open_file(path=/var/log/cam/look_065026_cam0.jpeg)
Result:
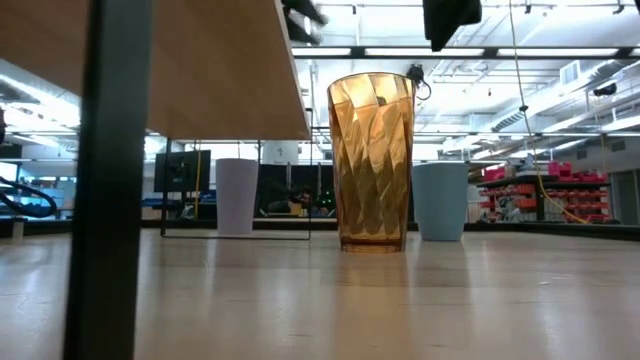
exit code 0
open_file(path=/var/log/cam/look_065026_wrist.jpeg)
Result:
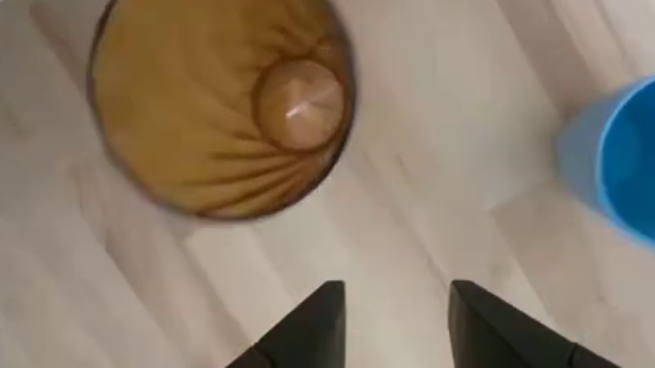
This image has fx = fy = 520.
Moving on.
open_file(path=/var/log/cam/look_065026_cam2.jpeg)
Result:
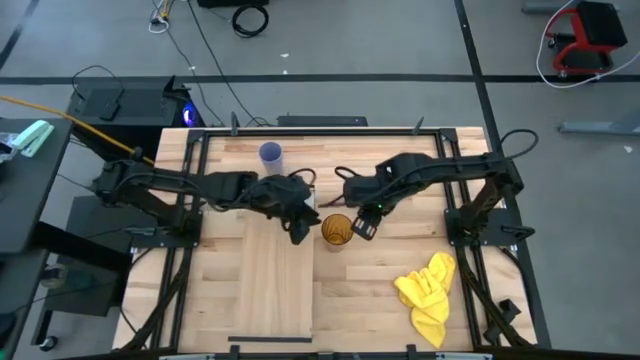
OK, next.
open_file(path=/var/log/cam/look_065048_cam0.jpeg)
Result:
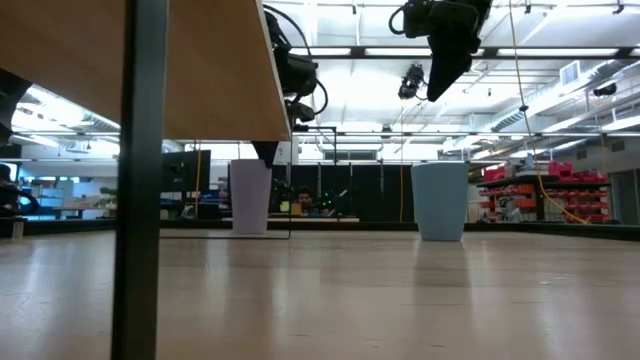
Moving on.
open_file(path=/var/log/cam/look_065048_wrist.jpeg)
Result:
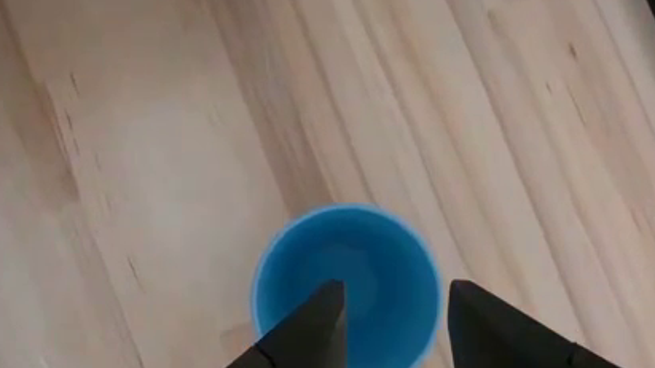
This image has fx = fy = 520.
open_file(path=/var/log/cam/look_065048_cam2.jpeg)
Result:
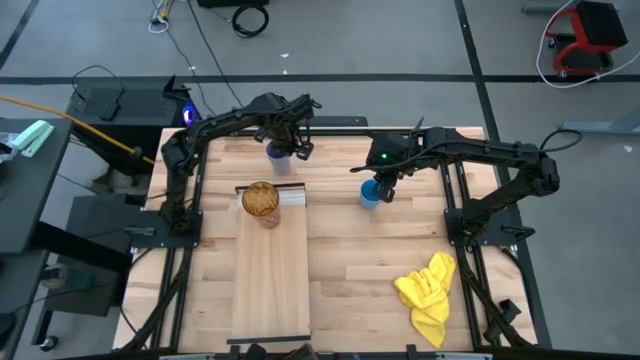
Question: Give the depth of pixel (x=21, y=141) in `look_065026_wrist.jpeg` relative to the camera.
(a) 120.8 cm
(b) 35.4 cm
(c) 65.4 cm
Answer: b

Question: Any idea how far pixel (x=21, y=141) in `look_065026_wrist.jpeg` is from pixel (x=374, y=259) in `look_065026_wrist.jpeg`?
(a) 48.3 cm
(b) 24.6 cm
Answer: b

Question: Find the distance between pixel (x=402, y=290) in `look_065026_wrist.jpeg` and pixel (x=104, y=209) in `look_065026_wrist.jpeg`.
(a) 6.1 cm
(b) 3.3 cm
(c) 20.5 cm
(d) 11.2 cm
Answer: c

